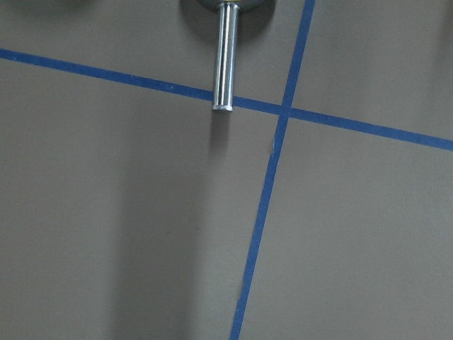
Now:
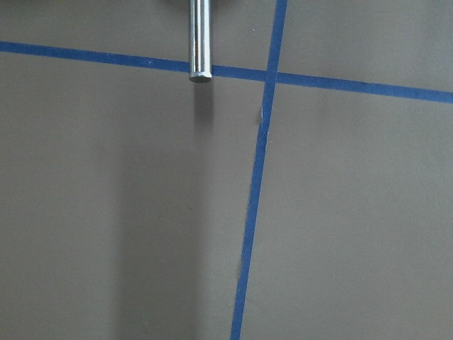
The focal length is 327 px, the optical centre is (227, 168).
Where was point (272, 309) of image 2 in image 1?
[268, 331]
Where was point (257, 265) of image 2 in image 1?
[257, 287]
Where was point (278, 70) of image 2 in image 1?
[292, 106]
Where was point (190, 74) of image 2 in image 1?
[213, 106]
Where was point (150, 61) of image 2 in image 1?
[172, 87]
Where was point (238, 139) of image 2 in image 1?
[249, 167]
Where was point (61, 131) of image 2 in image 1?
[81, 144]
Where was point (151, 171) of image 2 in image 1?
[164, 190]
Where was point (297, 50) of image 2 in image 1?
[311, 89]
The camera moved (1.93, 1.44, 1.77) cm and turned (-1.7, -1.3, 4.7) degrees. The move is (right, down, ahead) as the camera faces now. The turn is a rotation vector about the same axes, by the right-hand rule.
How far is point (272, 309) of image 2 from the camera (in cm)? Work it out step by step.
In image 1: (268, 331)
Lens distortion: small
Corrected for the turn = (268, 331) rotated by (1.7, 1.3, -4.7) degrees = (288, 315)
Disparity in x = 288 - 272 = 16 px
Pixels from centre = 288 - 227 = 61 px
Depth = (focal length · move right - pixels from centre · move ahead) / disparity = (327 · 1.93 - 61 · 1.77) / 16 = (631.11 - 107.97) / 16 = 523.14 / 16 = 32.7 cm
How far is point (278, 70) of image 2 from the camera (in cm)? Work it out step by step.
In image 1: (292, 106)
Lens distortion: small
Corrected for the turn = (292, 106) rotated by (1.7, 1.3, -4.7) degrees = (294, 90)
Disparity in y = 90 - 70 = 20 px
Pixels from centre = 90 - 168 = -78 px
Depth = (focal length · move down - pixels from centre · move ahead) / disparity = (327 · 1.44 - (-78) · 1.77) / 20 = (470.88 - (-138.06)) / 20 = 608.94 / 20 = 30.4 cm
